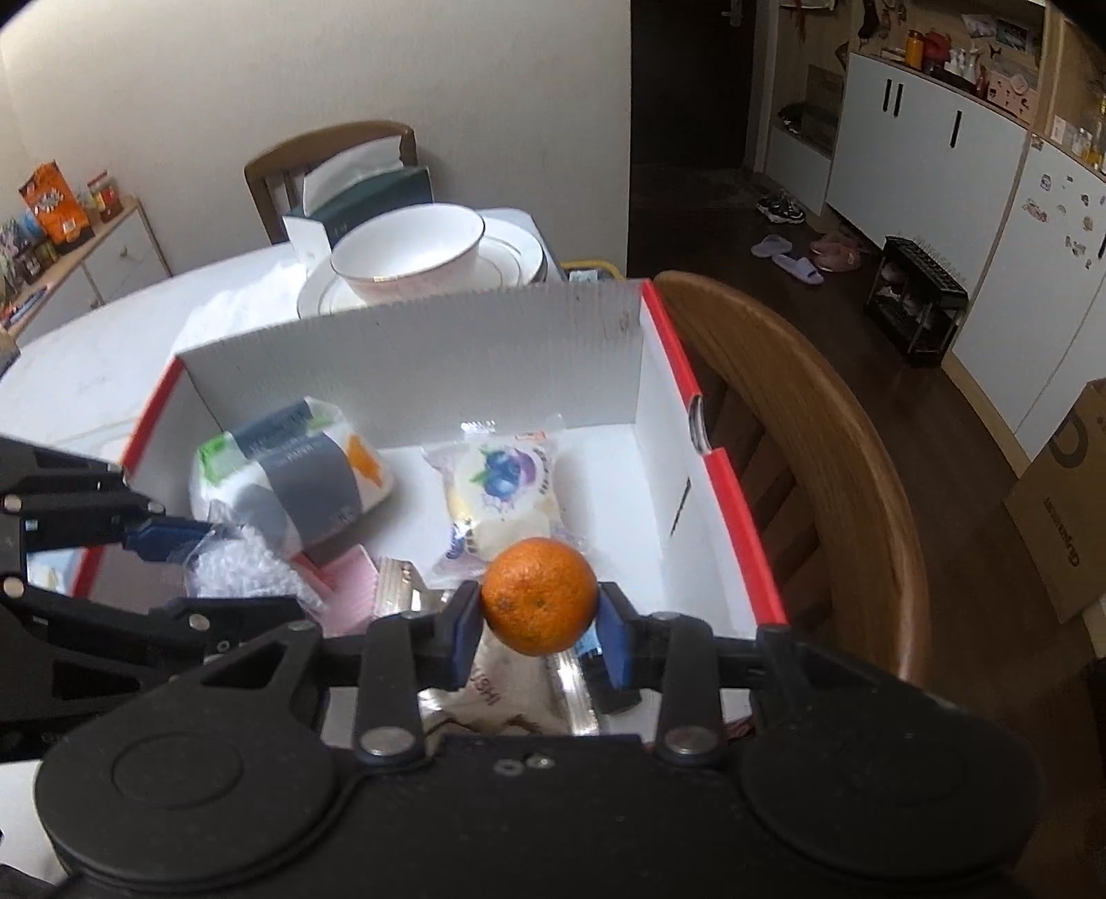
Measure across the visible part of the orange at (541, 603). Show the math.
Actual size ≈ 3.2 cm
Endpoints: (527, 539), (553, 653)
Apparent size = √((553 − 527)² + (653 − 539)²) = 117 px
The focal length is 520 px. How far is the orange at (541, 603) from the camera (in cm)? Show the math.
Distance = focal length × actual size ÷ apparent size = 520 × 3.2 ÷ 117 = 14.2 cm
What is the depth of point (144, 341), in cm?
46.9
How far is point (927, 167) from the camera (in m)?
1.209
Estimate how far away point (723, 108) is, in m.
2.214
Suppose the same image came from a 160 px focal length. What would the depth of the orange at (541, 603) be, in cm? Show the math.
Distance = focal length × actual size ÷ apparent size = 160 × 3.2 ÷ 117 = 4.4 cm
